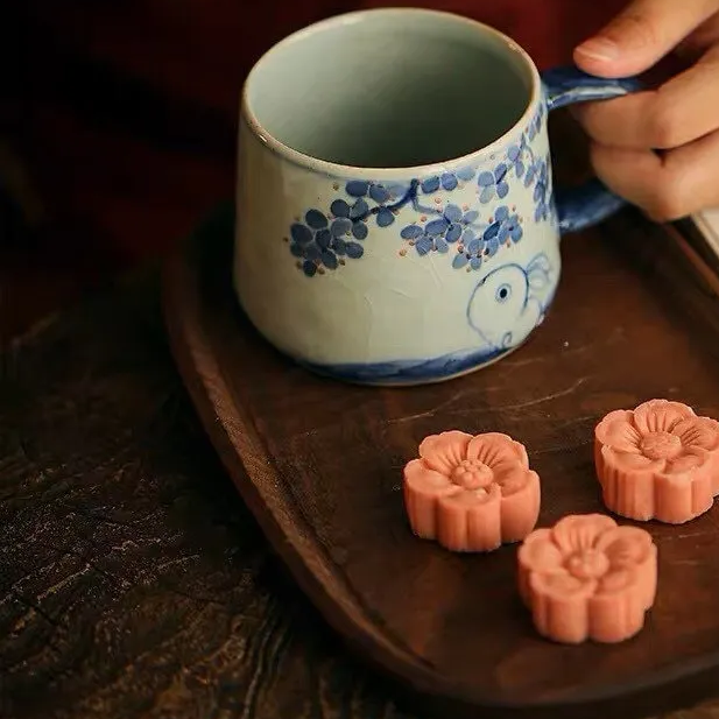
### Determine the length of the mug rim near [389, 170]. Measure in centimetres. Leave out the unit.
8.6

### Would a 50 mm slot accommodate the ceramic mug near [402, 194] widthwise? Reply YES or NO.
NO

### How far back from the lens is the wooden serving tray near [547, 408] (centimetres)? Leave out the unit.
65.3

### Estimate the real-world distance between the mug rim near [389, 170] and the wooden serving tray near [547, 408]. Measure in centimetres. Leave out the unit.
9.6

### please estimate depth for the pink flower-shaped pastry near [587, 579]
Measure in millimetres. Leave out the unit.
577

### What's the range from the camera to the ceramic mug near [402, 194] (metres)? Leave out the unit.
0.609

